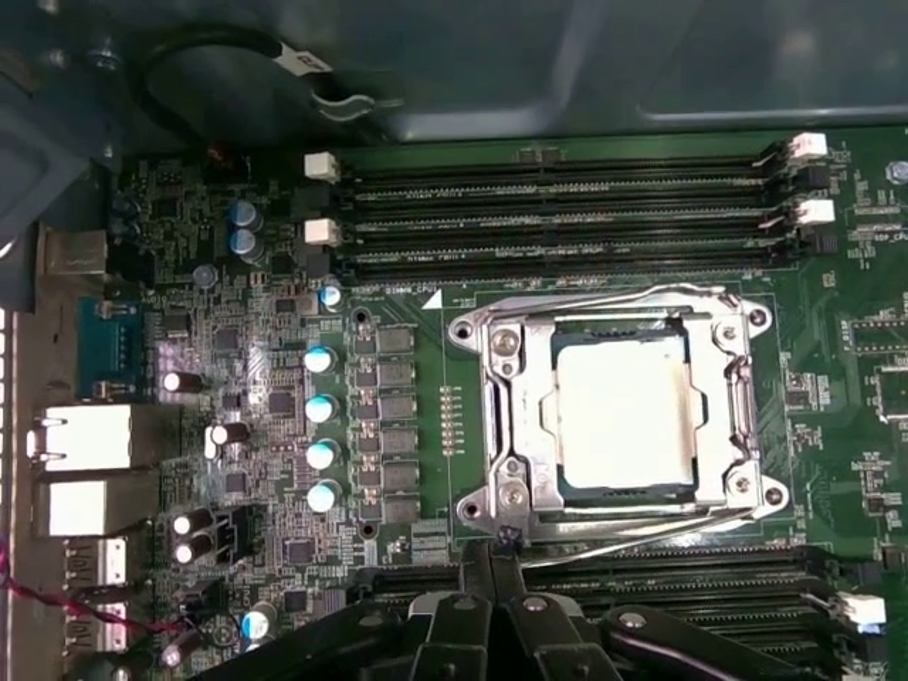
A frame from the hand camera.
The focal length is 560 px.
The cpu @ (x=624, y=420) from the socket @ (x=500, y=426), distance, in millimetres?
Around 38 mm.
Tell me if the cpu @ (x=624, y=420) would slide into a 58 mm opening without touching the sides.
Yes.
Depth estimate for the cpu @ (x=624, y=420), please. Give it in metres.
Around 0.170 m.
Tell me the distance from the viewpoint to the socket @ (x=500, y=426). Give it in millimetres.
Around 174 mm.
